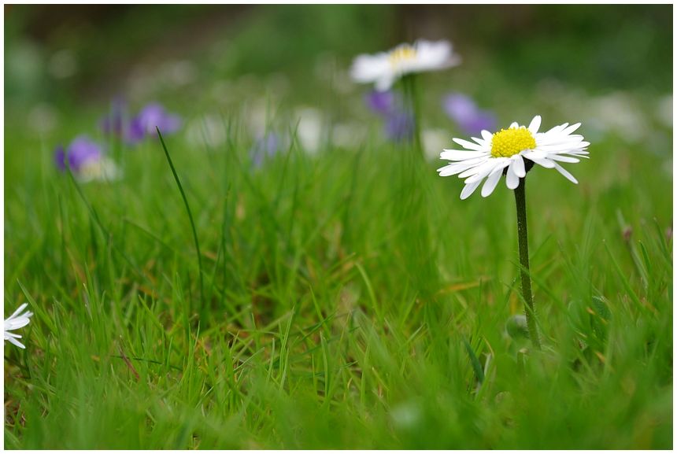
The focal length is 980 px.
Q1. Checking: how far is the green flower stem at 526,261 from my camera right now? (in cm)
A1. 17.1 centimetres

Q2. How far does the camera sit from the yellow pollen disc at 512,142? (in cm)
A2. 17.1 centimetres

